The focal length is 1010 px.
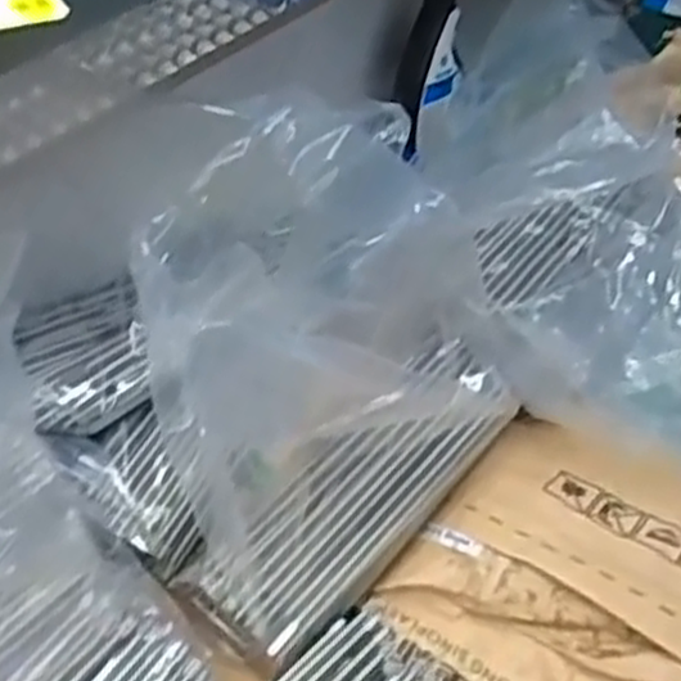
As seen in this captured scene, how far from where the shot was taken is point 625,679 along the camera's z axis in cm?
67.6

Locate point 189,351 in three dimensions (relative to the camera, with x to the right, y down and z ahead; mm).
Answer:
(-85, 6, 565)

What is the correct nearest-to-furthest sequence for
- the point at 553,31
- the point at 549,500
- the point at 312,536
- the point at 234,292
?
the point at 234,292 < the point at 312,536 < the point at 549,500 < the point at 553,31

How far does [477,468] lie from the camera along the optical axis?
0.784 metres

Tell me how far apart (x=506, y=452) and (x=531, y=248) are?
168mm

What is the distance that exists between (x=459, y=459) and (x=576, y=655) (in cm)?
14.7

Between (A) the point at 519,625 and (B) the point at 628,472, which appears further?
(B) the point at 628,472

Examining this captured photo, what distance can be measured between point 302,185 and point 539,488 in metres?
0.300

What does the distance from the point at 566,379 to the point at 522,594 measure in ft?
0.528

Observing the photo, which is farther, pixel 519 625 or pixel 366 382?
pixel 519 625

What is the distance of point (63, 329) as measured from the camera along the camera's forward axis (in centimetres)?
72.8

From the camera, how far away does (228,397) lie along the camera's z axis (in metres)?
0.602

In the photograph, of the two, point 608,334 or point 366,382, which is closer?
point 366,382

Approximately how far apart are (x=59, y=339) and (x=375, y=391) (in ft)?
0.789

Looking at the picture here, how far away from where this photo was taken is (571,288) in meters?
0.805

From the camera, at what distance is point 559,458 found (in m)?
0.799

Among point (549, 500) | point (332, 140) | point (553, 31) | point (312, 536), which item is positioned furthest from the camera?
point (553, 31)

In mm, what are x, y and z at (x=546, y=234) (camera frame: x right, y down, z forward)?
(171, -89, 852)

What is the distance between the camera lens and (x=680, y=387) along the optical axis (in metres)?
0.792

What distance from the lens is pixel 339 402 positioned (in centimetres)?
64.0

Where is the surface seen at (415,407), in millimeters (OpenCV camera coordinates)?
(49, 43, 673)

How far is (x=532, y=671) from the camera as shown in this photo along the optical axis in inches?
27.20

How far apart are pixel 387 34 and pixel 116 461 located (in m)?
0.501
